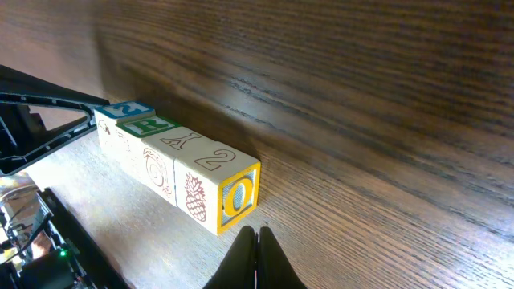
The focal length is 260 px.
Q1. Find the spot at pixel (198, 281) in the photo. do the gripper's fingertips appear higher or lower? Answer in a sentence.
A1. In the photo, the gripper's fingertips appear higher than the spot at pixel (198, 281).

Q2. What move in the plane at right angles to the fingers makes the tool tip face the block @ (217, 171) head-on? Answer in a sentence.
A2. Move 1.7 centimeters to the left and 1.1 centimeters up to align with the block @ (217, 171).

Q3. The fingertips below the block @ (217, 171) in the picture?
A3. Yes.

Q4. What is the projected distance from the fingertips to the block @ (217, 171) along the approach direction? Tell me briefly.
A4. Still 3.0 centimeters.

